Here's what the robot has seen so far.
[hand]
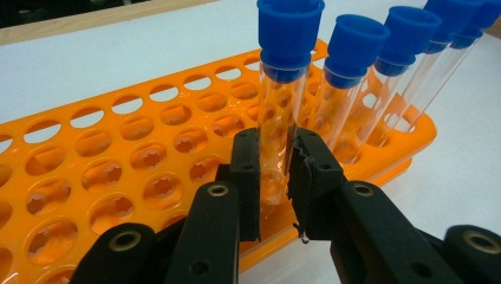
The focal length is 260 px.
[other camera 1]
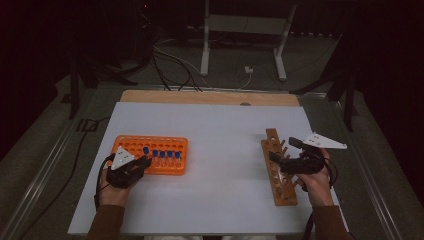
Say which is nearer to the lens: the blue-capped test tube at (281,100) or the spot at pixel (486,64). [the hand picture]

The blue-capped test tube at (281,100)

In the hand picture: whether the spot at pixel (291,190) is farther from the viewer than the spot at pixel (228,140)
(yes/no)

No

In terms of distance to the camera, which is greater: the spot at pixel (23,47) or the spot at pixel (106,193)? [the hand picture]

The spot at pixel (23,47)

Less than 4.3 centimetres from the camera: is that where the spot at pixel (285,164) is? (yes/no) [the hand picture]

No

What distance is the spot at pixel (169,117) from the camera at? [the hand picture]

15.2 centimetres

